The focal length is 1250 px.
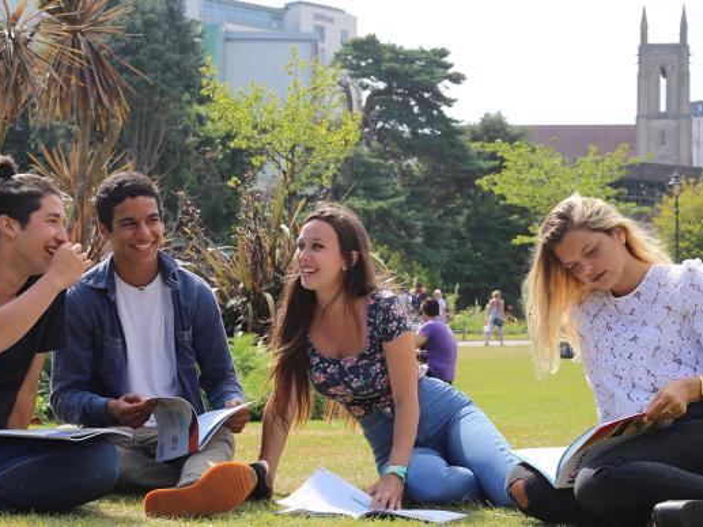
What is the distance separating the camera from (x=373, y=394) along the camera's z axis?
5547 mm

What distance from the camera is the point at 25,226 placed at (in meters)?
4.89

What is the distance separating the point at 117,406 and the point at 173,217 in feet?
142

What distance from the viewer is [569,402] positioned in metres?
14.4

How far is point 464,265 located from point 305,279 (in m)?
54.1

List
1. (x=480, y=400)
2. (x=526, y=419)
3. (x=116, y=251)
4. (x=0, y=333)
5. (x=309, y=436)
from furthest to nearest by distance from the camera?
1. (x=480, y=400)
2. (x=526, y=419)
3. (x=309, y=436)
4. (x=116, y=251)
5. (x=0, y=333)

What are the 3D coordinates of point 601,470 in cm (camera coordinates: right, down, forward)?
(87, 72, 442)

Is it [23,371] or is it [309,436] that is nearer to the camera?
[23,371]

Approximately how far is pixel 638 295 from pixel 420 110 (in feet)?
171

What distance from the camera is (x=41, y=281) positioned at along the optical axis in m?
4.58

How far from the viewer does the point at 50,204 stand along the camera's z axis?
4930 millimetres

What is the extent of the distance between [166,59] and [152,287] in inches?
1837

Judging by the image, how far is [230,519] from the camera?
4733 mm

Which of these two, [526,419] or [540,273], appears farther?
[526,419]

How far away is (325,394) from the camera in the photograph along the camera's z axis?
5630 mm

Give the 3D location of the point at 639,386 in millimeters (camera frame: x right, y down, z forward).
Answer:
(1090, 466, 4816)

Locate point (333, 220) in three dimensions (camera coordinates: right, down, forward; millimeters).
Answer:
(-76, -184, 5406)

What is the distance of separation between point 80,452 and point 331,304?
51.0 inches

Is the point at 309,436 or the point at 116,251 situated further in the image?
the point at 309,436

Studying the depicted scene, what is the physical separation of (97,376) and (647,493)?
2.50 metres

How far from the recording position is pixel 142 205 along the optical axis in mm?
5487

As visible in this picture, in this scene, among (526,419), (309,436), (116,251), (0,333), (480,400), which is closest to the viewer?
(0,333)

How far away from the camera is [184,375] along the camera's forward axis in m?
5.66
